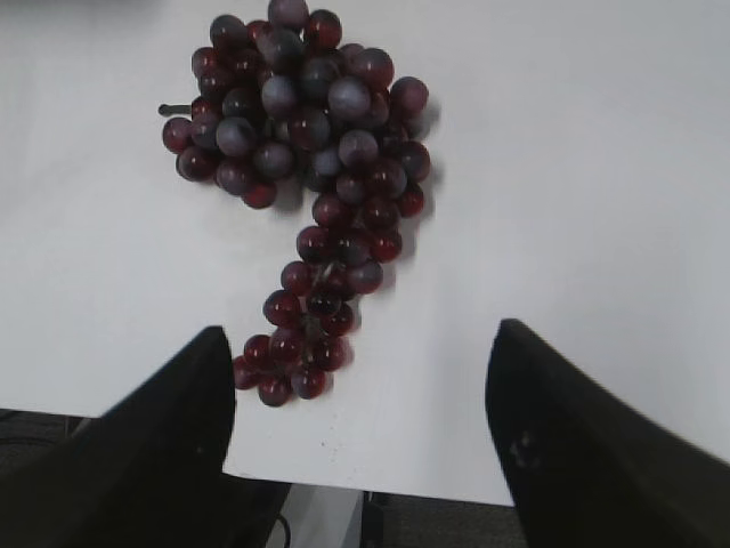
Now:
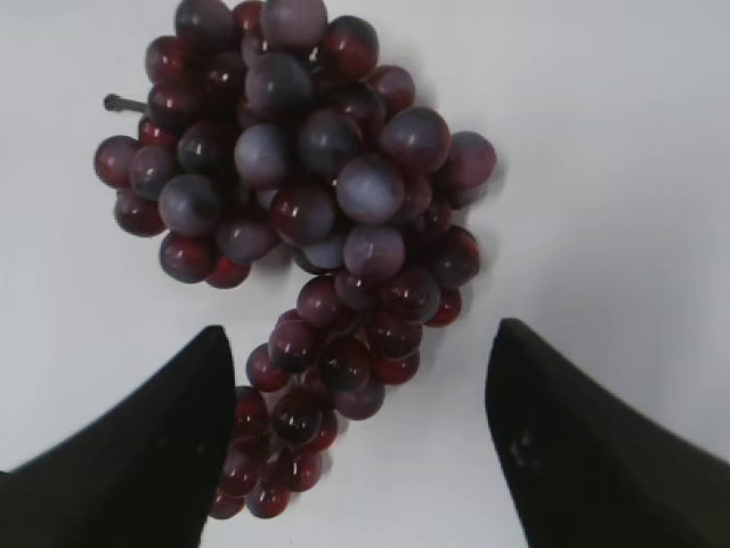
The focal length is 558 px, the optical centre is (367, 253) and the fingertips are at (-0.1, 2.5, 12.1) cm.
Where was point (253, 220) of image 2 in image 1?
[277, 142]
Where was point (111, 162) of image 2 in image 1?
[175, 133]
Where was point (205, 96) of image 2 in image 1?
[235, 76]
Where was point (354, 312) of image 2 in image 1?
[351, 205]
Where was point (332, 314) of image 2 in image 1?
[337, 214]
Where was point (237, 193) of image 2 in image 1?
[264, 132]
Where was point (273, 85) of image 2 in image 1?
[280, 46]
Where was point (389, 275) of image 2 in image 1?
[370, 162]
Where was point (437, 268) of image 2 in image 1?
[401, 160]
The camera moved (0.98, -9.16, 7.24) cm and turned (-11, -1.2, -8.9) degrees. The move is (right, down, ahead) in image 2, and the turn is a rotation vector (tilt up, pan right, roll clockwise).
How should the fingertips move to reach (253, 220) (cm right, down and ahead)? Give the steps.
Same point in image 1: (277, 142)
Lens distortion: small
With the camera's turn undone = (277, 142) rotated by (11, 1.2, 8.9) degrees = (312, 13)
Disparity in y = 13 - 220 = -207 px
Pixels from centre = 13 - 253 = -240 px
Depth = (focal length * move down - pixels from centre * move ahead) / disparity = (558 * (-9.16) - (-240) * 7.24) / (-207) = (-5111.28 - (-1737.6)) / (-207) = -3373.68 / (-207) = 16.3 cm
Right of the camera = (x - centre x) * depth / focal length = (253 - 367) * 16.3 / 558 = -3.3 cm
Down from the camera = (y - centre y) * depth / focal length = (220 - 253) * 16.3 / 558 = -1.0 cm
From the fingertips = (right, down, depth) - fingertips = (-3.3, -1.0, 16.3) - (-0.1, 2.5, 12.1) = (-3.2, -3.5, 4.2) cm
Between the fingers? no
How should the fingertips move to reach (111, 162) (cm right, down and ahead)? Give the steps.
Same point in image 1: (175, 133)
Lens distortion: small
With the camera's turn undone = (175, 133) rotated by (11, 1.2, 8.9) degrees = (206, -14)
Disparity in y = -14 - 162 = -176 px
Pixels from centre = -14 - 253 = -267 px
Depth = (focal length * move down - pixels from centre * move ahead) / disparity = (558 * (-9.16) - (-267) * 7.24) / (-176) = (-5111.28 - (-1933.08)) / (-176) = -3178.2 / (-176) = 18.1 cm
Right of the camera = (x - centre x) * depth / focal length = (111 - 367) * 18.1 / 558 = -8.3 cm
Down from the camera = (y - centre y) * depth / focal length = (162 - 253) * 18.1 / 558 = -3.0 cm
From the fingertips = (right, down, depth) - fingertips = (-8.3, -3.0, 18.1) - (-0.1, 2.5, 12.1) = (-8.2, -5.5, 6.0) cm
Between the fingers? no
